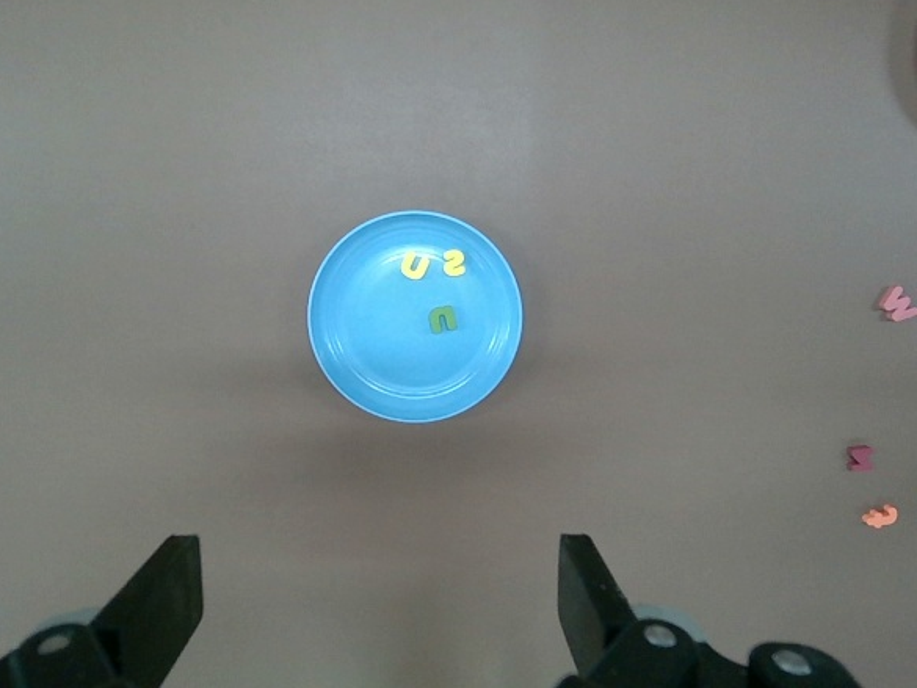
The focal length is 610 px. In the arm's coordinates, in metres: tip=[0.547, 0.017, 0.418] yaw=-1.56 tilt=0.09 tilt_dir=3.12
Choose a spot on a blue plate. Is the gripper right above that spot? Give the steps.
Blue plate: at (413, 307)
Where the gripper would land: (410, 307)
Gap right in the picture: about 0.002 m
Gap up in the picture: about 0.000 m
Picture right, in the arm's axes = (cos(yaw), sin(yaw)) = (cos(-1.56), sin(-1.56)) = (0.011, -1.000)
Picture up, in the arm's axes = (-sin(yaw), cos(yaw)) = (1.000, 0.011)
Move = gap right * picture right + gap up * picture up = 0.002 * (0.011, -1.000) + 0.000 * (1.000, 0.011) = (0.000, -0.002) m
New position = tip + move = (0.547, 0.017) + (0.000, -0.002) = (0.547, 0.015) m
Length of the move = sqrt(0.000^2 + (-0.002)^2) = 0.002 m
Lined up (within 0.02 m)? 0.002 < 0.02, so yes
